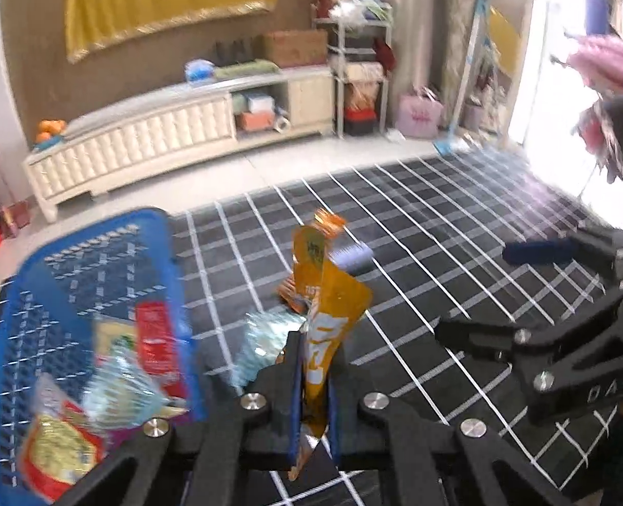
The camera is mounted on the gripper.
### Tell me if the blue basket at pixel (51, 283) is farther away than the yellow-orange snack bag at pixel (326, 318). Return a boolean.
True

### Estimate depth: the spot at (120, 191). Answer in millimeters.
1357 mm or so.

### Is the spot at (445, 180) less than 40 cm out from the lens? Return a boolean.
False

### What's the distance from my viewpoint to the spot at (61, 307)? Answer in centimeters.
About 24.1 cm.

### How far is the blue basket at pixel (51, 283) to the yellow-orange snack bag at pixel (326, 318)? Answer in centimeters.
About 29.3 cm apart.

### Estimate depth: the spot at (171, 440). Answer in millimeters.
The spot at (171, 440) sits about 62 mm away.

